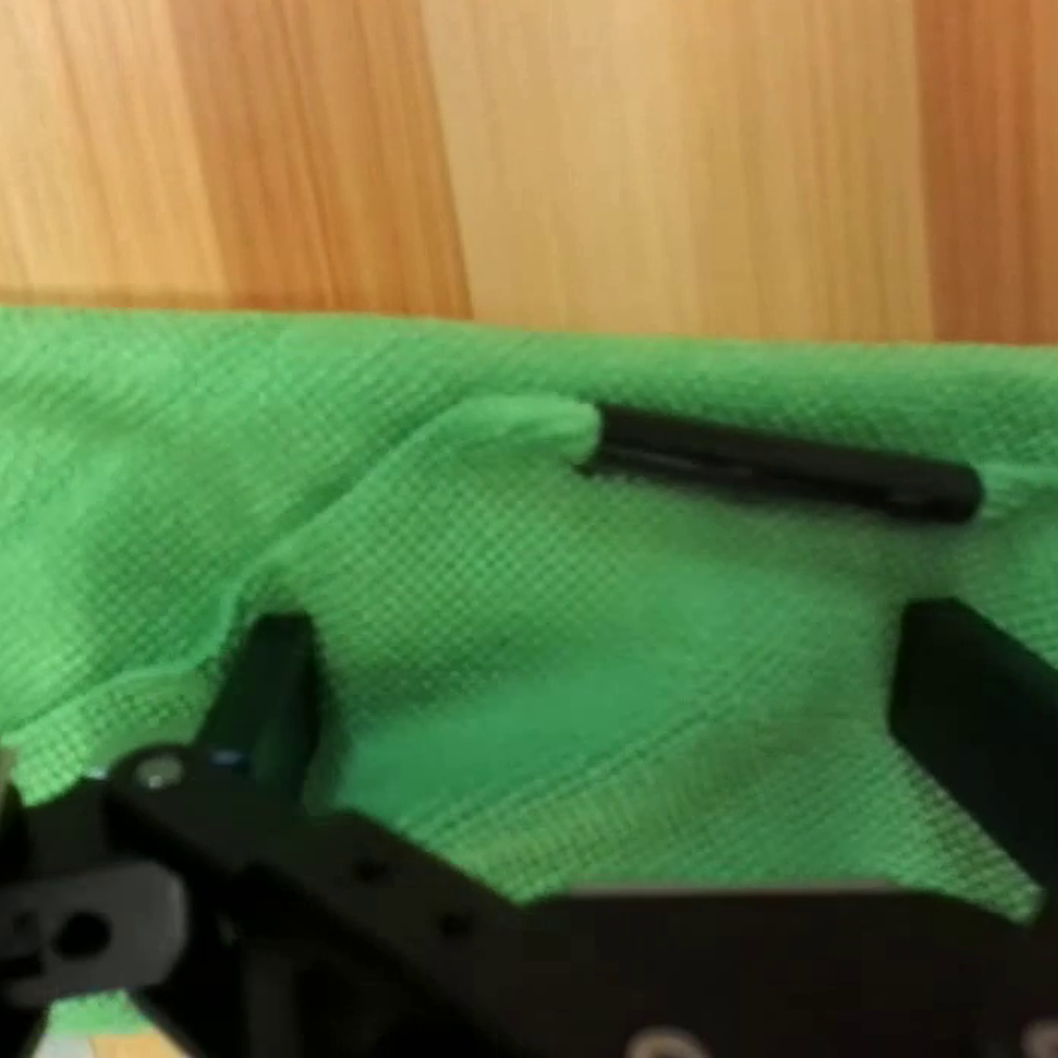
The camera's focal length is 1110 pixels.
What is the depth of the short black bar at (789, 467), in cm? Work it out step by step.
Physical size ≈ 5.2 cm
Opposite edges: (599, 437), (982, 498)
Apparent size = sqrt((982 - 599)^2 + (498 - 437)^2) = 388 px
Depth = focal length * physical size / apparent size = 1110 * 5.2 / 388 = 14.9 cm
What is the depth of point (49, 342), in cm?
14.9
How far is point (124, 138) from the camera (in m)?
0.15
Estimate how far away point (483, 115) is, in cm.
15.3
